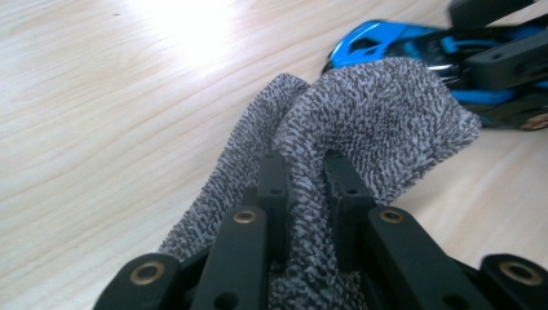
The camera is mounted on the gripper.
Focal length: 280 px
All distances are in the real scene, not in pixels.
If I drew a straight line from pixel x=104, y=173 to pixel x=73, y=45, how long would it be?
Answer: The distance is about 10.3 centimetres.
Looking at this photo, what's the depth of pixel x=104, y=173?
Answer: Depth: 14.4 centimetres.
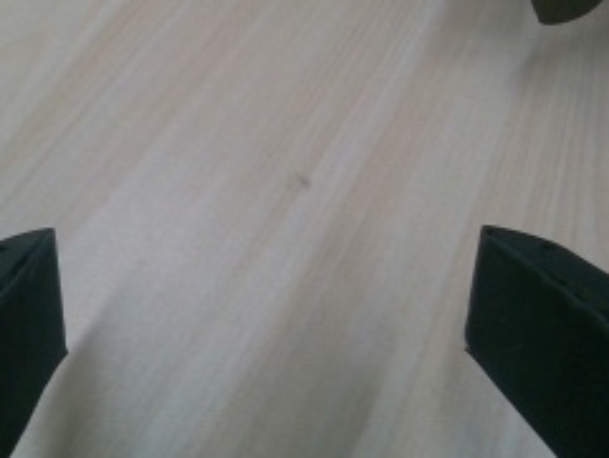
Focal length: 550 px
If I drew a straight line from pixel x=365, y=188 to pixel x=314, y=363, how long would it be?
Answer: The distance is about 5.0 centimetres.
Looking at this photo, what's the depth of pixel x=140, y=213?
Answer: Depth: 13.1 centimetres.
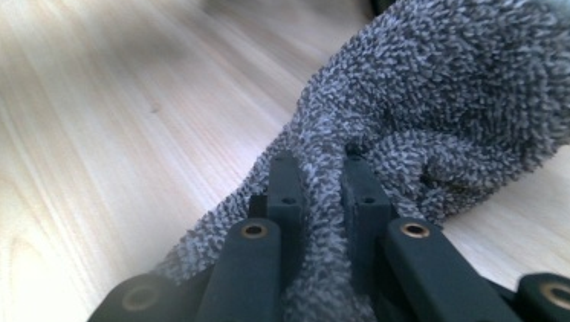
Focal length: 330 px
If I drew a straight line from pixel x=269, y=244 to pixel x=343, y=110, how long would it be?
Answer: The distance is about 5.3 centimetres.
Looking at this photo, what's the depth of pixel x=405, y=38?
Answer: Depth: 9.4 centimetres.
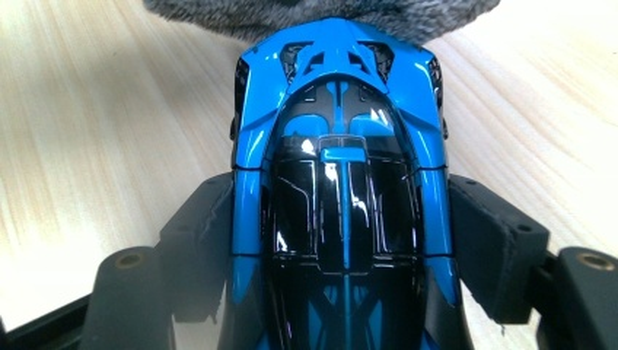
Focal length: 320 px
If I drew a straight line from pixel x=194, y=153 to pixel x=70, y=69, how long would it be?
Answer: The distance is about 12.1 centimetres.
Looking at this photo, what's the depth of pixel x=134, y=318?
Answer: Depth: 4.8 centimetres.
